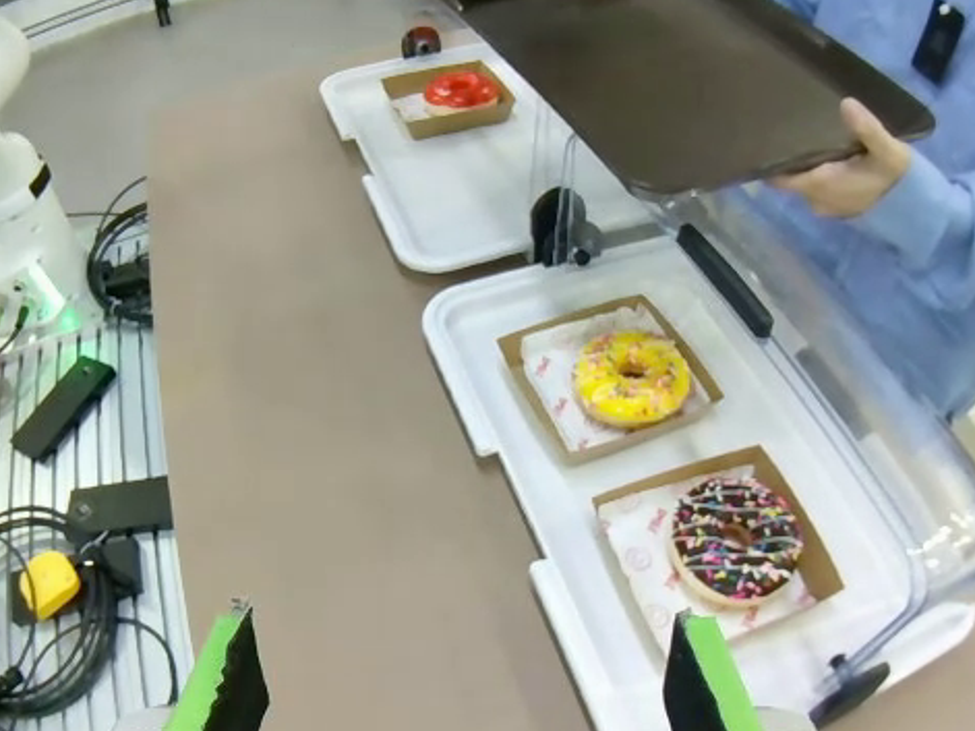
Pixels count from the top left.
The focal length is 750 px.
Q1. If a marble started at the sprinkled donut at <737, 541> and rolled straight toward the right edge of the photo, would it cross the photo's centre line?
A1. no

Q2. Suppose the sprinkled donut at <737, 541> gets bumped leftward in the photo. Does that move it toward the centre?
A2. yes

